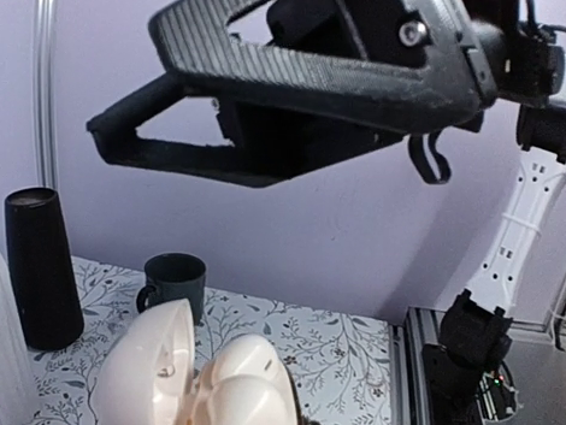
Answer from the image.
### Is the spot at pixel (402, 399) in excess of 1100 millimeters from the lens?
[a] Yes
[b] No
b

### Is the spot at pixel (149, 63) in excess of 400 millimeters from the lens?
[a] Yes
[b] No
a

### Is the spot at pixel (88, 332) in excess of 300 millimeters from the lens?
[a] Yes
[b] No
a

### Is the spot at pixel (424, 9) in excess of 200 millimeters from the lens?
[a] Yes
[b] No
b

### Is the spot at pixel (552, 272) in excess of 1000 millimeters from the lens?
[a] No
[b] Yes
a

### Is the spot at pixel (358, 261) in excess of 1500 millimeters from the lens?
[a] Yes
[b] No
b

